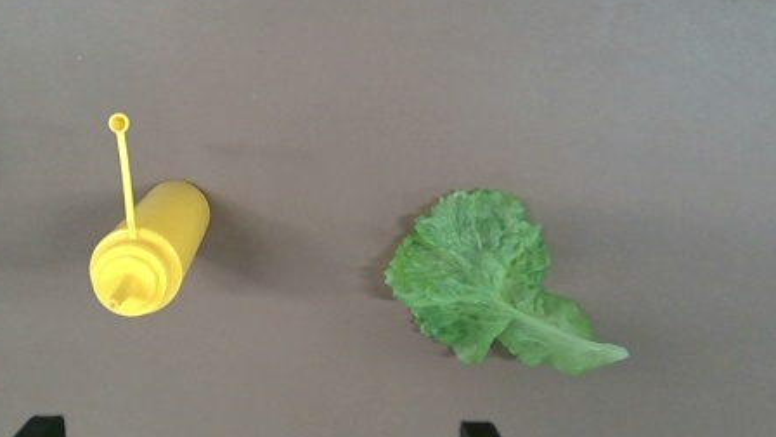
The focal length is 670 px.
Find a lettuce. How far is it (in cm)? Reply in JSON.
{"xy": [468, 271], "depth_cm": 46.8}
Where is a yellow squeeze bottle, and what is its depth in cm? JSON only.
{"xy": [141, 262], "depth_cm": 33.1}
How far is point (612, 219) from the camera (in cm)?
48.0
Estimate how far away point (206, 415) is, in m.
0.513
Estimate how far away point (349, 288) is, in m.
0.491
